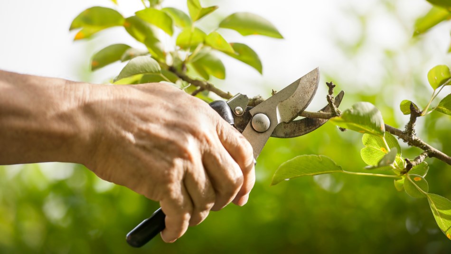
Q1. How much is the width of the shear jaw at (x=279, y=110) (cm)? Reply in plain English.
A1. To fit around the shear jaw at (x=279, y=110), the fingers should spread 2.5 centimetres.

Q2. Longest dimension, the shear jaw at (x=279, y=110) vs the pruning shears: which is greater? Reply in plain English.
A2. When the shear jaw at (x=279, y=110) is compared to the pruning shears, the one with the greater longest dimension is the pruning shears.

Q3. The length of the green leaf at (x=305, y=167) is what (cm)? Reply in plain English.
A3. Measured end to end, the green leaf at (x=305, y=167) is approximately 4.8 centimetres.

